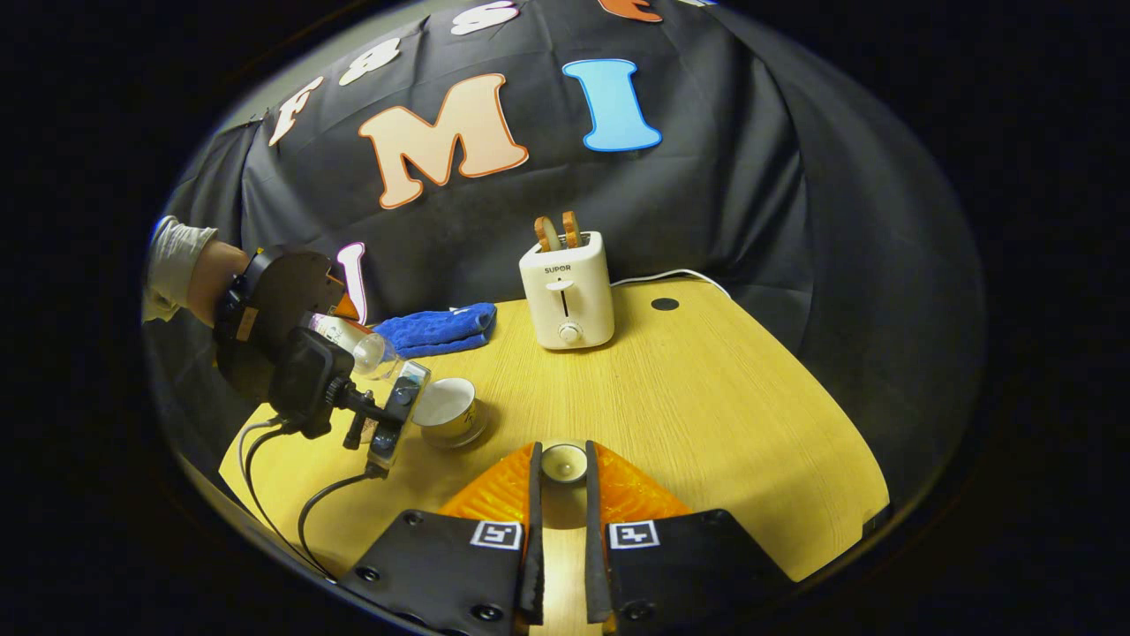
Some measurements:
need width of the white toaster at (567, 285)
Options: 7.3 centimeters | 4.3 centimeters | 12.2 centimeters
12.2 centimeters
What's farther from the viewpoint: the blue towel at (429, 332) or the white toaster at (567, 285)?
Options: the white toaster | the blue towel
the blue towel
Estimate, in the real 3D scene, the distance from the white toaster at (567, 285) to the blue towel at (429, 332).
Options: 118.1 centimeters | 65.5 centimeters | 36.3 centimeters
36.3 centimeters
